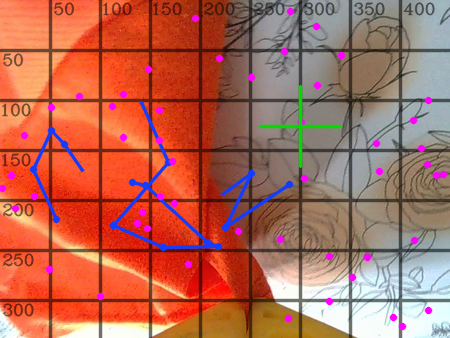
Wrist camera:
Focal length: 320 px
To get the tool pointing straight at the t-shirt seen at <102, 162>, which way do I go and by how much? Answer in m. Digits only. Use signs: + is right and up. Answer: (-0.047, +0.038)
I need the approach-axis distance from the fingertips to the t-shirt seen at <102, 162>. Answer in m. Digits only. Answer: 0.028
